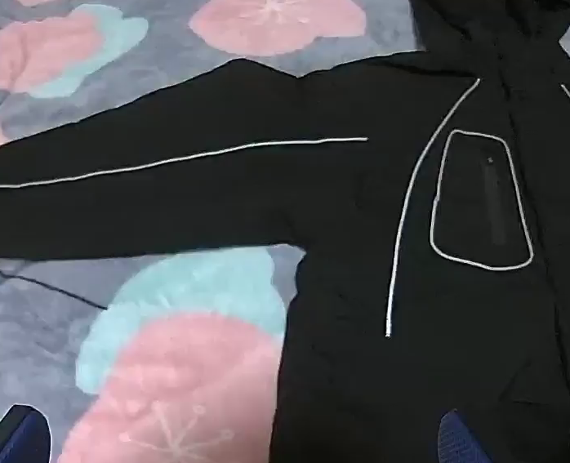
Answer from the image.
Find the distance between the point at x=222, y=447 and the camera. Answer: 366 mm
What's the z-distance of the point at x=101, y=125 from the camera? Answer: 538 mm
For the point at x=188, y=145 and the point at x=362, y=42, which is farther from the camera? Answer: the point at x=362, y=42
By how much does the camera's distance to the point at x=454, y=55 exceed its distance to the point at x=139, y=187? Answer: 83 mm
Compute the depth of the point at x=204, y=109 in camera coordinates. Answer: 518 mm
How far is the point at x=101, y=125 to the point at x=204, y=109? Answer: 124 mm
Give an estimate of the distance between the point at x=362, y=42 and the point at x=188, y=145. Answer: 278 mm
